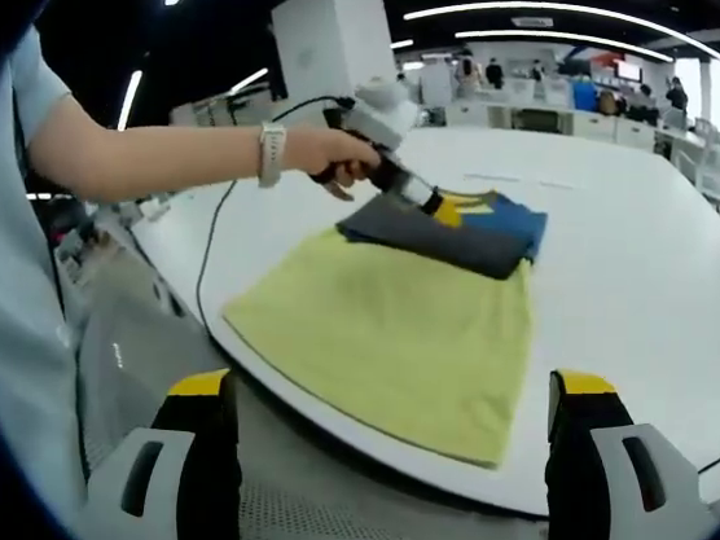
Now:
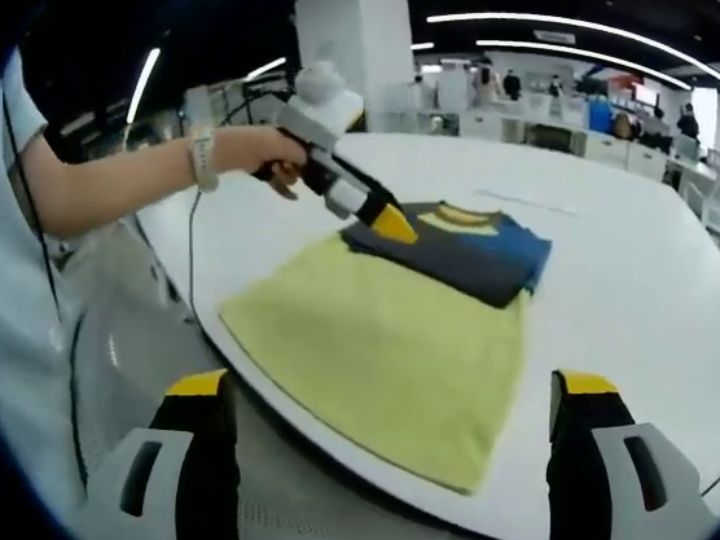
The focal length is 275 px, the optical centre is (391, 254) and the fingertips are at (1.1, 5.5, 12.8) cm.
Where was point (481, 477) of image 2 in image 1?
[503, 449]
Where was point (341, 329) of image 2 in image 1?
[345, 315]
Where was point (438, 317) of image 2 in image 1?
[441, 295]
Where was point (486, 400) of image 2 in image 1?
[497, 371]
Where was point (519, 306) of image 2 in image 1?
[521, 276]
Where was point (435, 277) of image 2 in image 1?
[436, 258]
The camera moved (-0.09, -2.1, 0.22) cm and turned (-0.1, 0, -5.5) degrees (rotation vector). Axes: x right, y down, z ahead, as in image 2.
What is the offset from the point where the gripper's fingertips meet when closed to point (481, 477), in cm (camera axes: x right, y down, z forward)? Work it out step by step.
In image 1: (503, 449)
Lens distortion: too large to triangulate
Depth by eye ≈ 15.3 cm
Right of the camera ≈ 7.1 cm
Down from the camera ≈ 17.5 cm
Offset = (right, down, depth) - fingertips = (7.1, 17.5, 15.3) - (1.1, 5.5, 12.8) = (6.0, 12.0, 2.5) cm
Between the fingers? no
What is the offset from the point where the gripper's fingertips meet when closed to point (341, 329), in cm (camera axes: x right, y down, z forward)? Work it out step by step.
In image 1: (345, 315)
Lens distortion: too large to triangulate
Depth by eye ≈ 30.2 cm
Right of the camera ≈ -5.7 cm
Down from the camera ≈ 8.6 cm
Offset = (right, down, depth) - fingertips = (-5.7, 8.6, 30.2) - (1.1, 5.5, 12.8) = (-6.8, 3.1, 17.4) cm
Between the fingers? no
